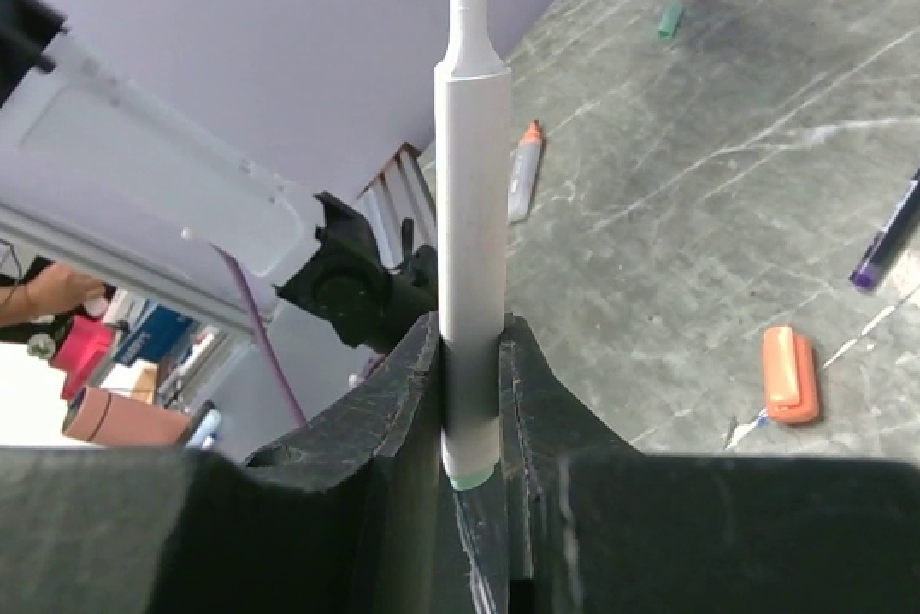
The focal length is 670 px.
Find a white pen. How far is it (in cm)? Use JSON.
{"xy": [474, 89], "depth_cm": 10.5}
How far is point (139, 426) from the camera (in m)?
0.823
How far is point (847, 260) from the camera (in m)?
0.347
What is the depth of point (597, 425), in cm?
8.6
